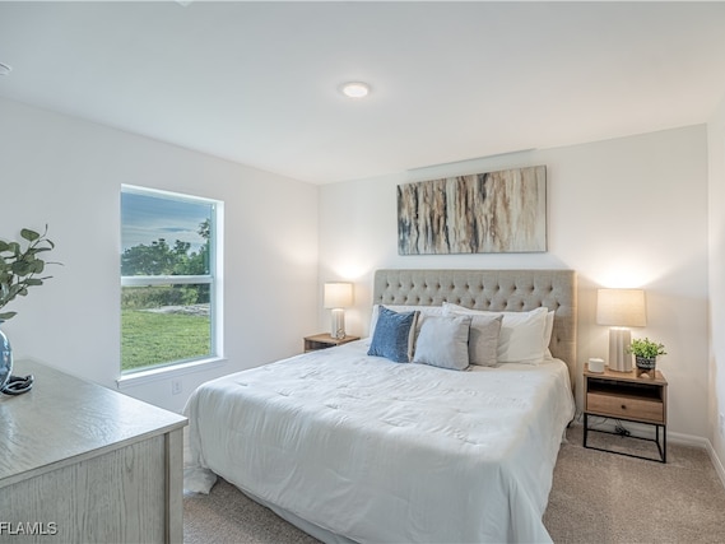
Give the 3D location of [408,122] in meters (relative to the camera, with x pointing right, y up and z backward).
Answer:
(0.34, 1.11, -2.79)

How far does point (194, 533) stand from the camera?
6.40 feet

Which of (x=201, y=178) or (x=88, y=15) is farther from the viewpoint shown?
(x=201, y=178)

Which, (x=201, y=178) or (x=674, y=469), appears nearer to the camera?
(x=674, y=469)

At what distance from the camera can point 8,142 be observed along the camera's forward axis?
2.50m

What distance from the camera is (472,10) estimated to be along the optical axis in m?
1.59

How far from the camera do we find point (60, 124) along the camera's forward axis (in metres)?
2.72

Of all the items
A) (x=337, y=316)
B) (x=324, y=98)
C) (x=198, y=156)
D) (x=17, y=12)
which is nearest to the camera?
(x=17, y=12)

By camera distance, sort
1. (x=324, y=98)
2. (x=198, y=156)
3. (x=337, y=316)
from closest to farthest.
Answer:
1. (x=324, y=98)
2. (x=198, y=156)
3. (x=337, y=316)

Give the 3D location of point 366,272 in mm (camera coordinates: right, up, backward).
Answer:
(53, 2, -4451)

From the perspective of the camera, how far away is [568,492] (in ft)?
7.24

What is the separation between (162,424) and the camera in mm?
1136

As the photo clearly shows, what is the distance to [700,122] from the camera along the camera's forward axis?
271 centimetres

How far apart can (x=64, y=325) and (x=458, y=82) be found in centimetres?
307

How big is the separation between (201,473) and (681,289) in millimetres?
3629

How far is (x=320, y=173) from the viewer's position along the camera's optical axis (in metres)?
4.30

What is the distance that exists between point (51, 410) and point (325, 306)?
10.3ft

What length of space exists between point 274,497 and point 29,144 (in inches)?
107

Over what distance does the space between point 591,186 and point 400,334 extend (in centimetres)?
205

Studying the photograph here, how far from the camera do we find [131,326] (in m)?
3.19

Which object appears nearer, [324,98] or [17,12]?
[17,12]

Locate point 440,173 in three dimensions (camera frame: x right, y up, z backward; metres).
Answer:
(0.81, 1.02, -3.89)

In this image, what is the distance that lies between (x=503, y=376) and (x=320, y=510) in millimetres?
1417
